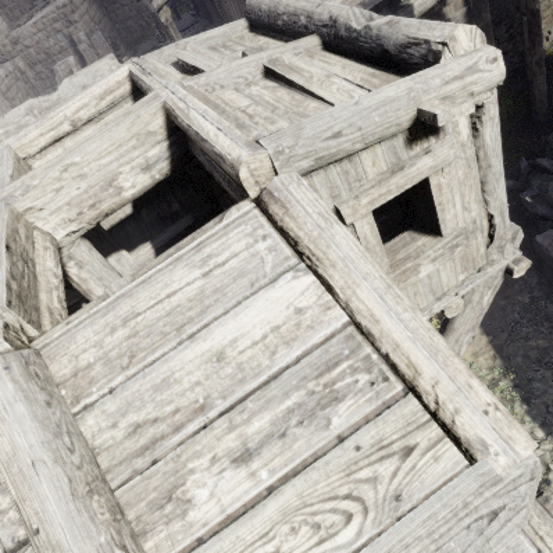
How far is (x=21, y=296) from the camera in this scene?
377 cm

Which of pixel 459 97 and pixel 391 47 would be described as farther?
pixel 391 47

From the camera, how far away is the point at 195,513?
2848 millimetres

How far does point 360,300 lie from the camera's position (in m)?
3.07

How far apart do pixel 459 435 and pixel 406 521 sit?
61 centimetres

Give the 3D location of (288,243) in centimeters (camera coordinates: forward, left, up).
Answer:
(343, -9, 25)

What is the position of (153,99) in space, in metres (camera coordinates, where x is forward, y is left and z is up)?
(5.17, 1.44, 2.07)

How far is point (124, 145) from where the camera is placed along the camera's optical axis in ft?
17.0

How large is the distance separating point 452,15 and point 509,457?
13.2m

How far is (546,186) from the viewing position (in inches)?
447

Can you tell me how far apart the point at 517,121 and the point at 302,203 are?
1272 centimetres

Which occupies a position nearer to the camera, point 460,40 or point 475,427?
point 475,427

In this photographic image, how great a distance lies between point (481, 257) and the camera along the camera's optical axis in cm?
563

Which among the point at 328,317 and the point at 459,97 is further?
the point at 459,97

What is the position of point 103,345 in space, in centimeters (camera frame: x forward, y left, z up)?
(325, 127, -50)

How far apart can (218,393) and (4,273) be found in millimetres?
2234

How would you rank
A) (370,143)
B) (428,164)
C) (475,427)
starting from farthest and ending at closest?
(428,164), (370,143), (475,427)

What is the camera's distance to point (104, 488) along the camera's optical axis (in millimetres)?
2879

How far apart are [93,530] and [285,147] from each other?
2.90 m

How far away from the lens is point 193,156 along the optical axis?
560 centimetres

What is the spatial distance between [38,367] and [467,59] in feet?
14.2

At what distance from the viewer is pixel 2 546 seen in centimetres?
291

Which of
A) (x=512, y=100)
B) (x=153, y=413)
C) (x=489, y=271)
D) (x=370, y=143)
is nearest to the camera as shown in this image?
(x=153, y=413)
